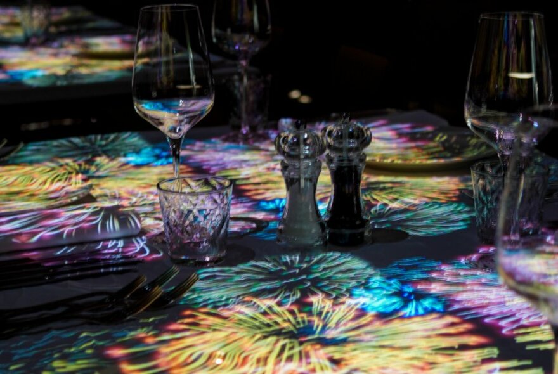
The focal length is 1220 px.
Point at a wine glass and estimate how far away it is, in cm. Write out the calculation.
Pixel: (172, 72)
Endpoints: (168, 5), (177, 176)
Apparent span = √((177 - 168)² + (176 - 5)²) = 171 px
Real span ≈ 17.6 cm
Distance = focal length · real span / apparent span = 1220 · 17.6 / 171 = 125.6 cm
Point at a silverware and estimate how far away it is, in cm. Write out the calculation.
Pixel: (175, 292)
Endpoints: (149, 309), (198, 276)
Apparent span = √((198 - 149)² + (309 - 276)²) = 59 px
Real span ≈ 5.4 cm
Distance = focal length · real span / apparent span = 1220 · 5.4 / 59 = 111.7 cm
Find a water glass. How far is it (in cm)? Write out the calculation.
Pixel: (195, 217)
Endpoints: (194, 175), (197, 264)
Apparent span = √((197 - 194)² + (264 - 175)²) = 89 px
Real span ≈ 8.6 cm
Distance = focal length · real span / apparent span = 1220 · 8.6 / 89 = 117.9 cm
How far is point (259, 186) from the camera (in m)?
1.46
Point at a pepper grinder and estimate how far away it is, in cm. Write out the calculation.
Pixel: (346, 181)
Endpoints: (345, 113), (346, 245)
Apparent span = √((346 - 345)² + (245 - 113)²) = 132 px
Real span ≈ 13.5 cm
Distance = focal length · real span / apparent span = 1220 · 13.5 / 132 = 124.8 cm
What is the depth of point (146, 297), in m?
1.10
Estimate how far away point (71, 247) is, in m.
1.22
